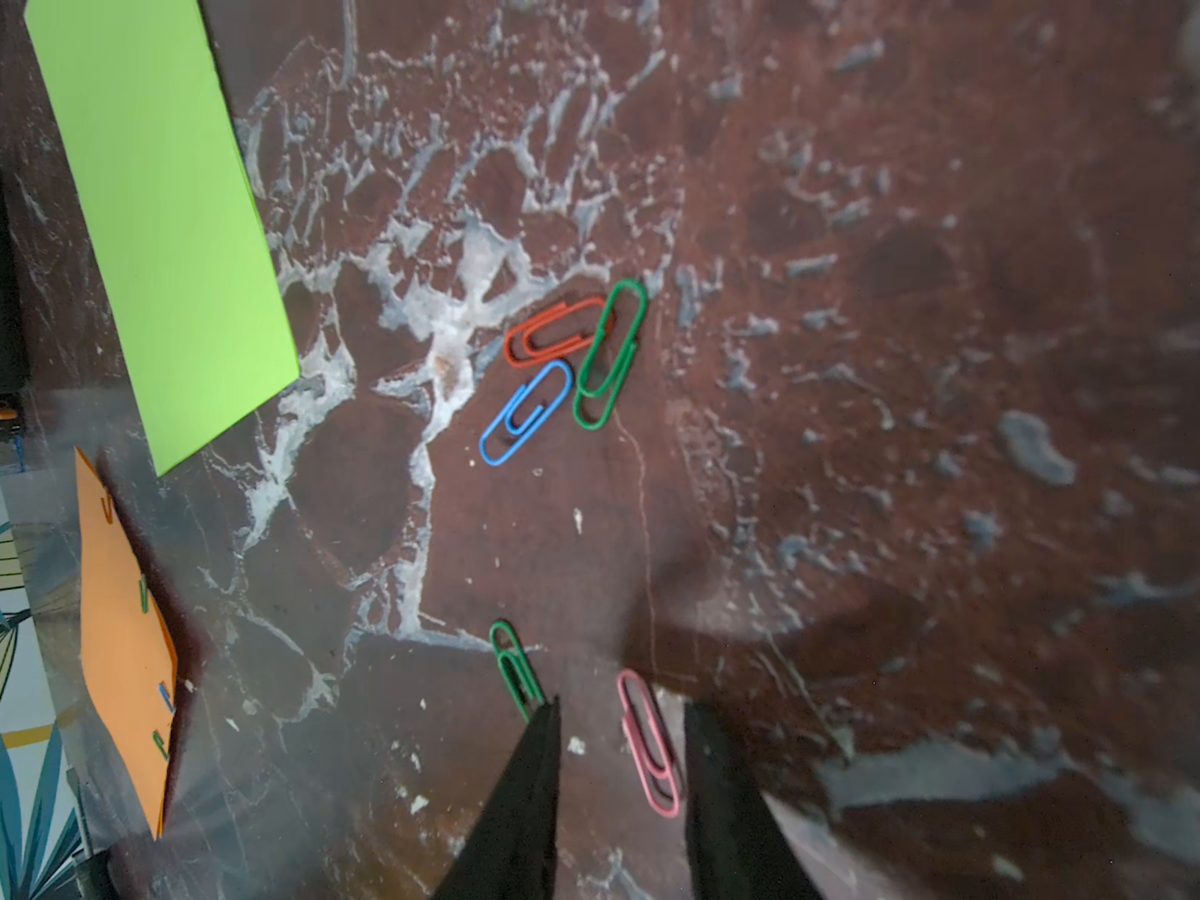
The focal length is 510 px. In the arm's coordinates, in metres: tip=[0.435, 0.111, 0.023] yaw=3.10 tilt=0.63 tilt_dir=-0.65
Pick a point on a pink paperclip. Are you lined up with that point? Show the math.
Pink paperclip: pixel (649, 740)
Spot straight below the gripper: (647, 703)
Gap right in the picture ≈ 0.000 m
Gap up in the picture ≈ -0.008 m
Picture right, in the arm's axes = (cos(yaw), sin(yaw)) = (cos(3.10), sin(3.10)) = (-0.999, 0.042)
Picture up, in the arm's axes = (-sin(yaw), cos(yaw)) = (-0.042, -0.999)
Move = gap right × picture right + gap up × picture up = 0.000 × (-0.999, 0.042) + (-0.008) × (-0.042, -0.999) = (0.000, 0.008) m
Target = tip + move = (0.435, 0.111) + (0.000, 0.008) = (0.435, 0.119) m
Distance to move = √(0.000² + 0.008²) = 0.008 m
Lined up (within 0.02 m)? 0.008 < 0.02, so yes
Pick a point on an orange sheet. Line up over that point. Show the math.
Orange sheet: pixel (126, 623)
Spot straight below the gripper: (647, 703)
Gap right in the picture ≈ -0.356 m
Gap up in the picture ≈ -0.077 m, ignoring height (the point only appears above the landing spot because of the viewpoint)
Picture right, in the arm's axes = (cos(yaw), sin(yaw)) = (cos(3.10), sin(3.10)) = (-0.999, 0.042)
Picture up, in the arm's axes = (-sin(yaw), cos(yaw)) = (-0.042, -0.999)
Move = gap right × picture right + gap up × picture up = -0.356 × (-0.999, 0.042) + (-0.077) × (-0.042, -0.999) = (0.359, 0.062) m
Target = tip + move = (0.435, 0.111) + (0.359, 0.062) = (0.794, 0.173) m
Distance to move = √(0.359² + 0.062²) = 0.364 m
Lined up before the move (within 0.02 m)? 0.364 ≥ 0.02, so no
